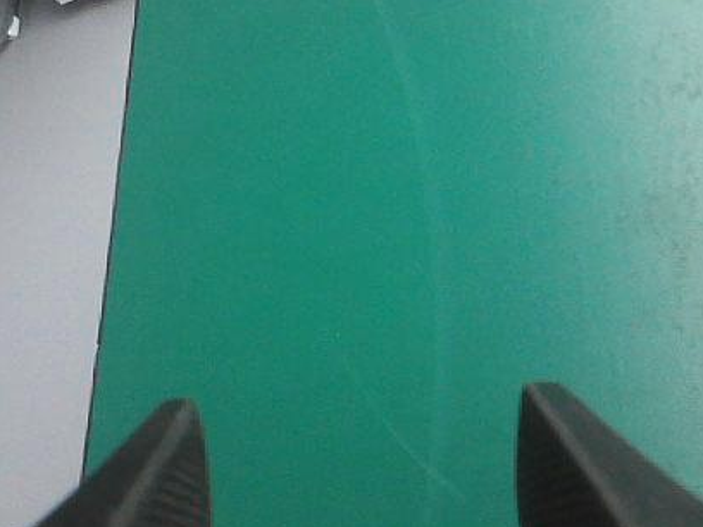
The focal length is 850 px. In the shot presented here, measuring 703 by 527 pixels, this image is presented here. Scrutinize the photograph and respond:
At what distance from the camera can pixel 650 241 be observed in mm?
376

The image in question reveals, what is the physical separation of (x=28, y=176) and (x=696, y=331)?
5.105 ft

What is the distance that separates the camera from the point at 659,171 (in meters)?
0.385

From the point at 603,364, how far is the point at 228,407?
18.3cm

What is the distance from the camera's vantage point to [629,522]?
0.082 meters

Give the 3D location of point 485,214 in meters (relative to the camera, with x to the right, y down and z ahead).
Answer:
(0.065, -0.024, 0.411)

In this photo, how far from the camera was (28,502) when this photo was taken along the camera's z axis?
4.702 ft

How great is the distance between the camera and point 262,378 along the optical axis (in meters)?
0.428

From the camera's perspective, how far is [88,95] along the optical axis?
1693 millimetres

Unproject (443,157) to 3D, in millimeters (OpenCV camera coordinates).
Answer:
(47, -54, 430)

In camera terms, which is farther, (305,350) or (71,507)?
(305,350)

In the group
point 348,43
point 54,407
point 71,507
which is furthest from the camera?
point 54,407

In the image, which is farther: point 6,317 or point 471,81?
point 6,317

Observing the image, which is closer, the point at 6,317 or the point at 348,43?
the point at 348,43

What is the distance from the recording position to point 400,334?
40.7 centimetres

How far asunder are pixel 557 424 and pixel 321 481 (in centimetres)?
31.0

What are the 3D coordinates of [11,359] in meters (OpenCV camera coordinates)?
(-0.612, 0.172, 1.549)

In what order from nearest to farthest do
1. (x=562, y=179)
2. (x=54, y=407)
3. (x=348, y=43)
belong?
(x=562, y=179), (x=348, y=43), (x=54, y=407)

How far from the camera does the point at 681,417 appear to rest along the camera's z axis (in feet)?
1.145

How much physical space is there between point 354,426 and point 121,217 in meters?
0.195

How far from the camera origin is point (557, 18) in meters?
0.432

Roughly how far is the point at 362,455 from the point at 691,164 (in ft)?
0.651

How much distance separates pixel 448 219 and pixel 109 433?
0.210m
